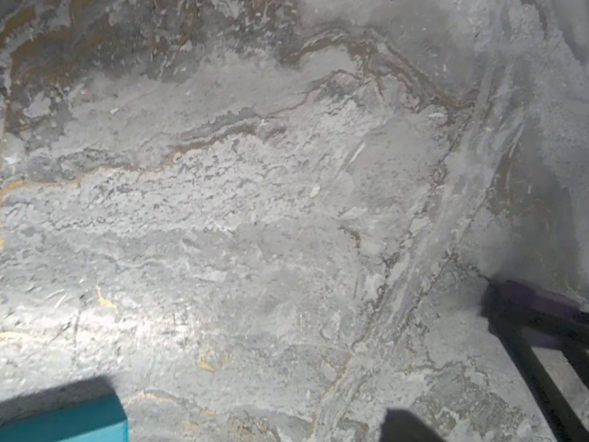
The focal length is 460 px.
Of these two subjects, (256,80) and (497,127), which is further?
(497,127)

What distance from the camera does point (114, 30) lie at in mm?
131

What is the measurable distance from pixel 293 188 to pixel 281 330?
0.061m

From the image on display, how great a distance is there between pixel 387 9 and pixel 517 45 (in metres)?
0.088

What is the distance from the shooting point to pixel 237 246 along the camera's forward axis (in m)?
0.185

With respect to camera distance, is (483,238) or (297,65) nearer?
(297,65)

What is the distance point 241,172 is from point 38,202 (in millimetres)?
76

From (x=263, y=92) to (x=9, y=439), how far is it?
0.145 metres

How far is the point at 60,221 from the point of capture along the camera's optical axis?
0.448ft

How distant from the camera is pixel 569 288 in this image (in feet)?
1.166

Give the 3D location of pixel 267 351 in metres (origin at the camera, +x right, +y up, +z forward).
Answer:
(-0.014, -0.053, 0.211)

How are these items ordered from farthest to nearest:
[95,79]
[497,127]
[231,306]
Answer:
[497,127], [231,306], [95,79]

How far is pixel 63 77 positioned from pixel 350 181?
0.129m

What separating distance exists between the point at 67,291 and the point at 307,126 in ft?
0.359

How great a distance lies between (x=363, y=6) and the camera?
19.0cm

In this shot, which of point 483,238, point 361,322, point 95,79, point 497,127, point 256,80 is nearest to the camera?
point 95,79

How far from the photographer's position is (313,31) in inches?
7.02

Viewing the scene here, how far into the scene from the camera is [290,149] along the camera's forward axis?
188 millimetres

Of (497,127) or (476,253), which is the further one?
(476,253)

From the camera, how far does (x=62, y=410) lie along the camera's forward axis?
156 mm

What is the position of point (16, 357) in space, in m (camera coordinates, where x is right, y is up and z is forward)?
(-0.094, -0.044, 0.141)

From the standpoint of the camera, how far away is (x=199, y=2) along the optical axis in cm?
14.6

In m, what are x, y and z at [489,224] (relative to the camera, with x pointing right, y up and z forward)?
(0.098, 0.000, 0.283)
